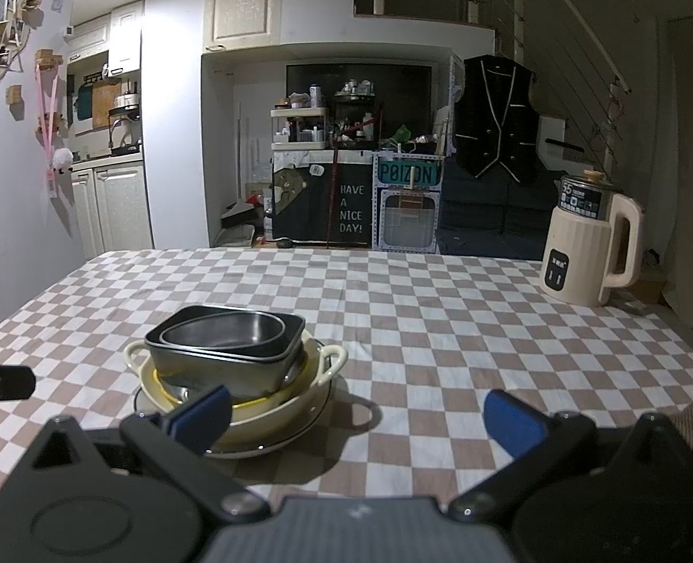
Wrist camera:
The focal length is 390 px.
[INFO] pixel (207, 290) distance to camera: 64.2cm
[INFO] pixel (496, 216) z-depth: 209.3cm
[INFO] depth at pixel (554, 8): 164.3cm
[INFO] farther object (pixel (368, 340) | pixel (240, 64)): pixel (240, 64)
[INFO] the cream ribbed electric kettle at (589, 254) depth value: 55.7cm
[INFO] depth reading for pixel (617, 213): 51.8cm
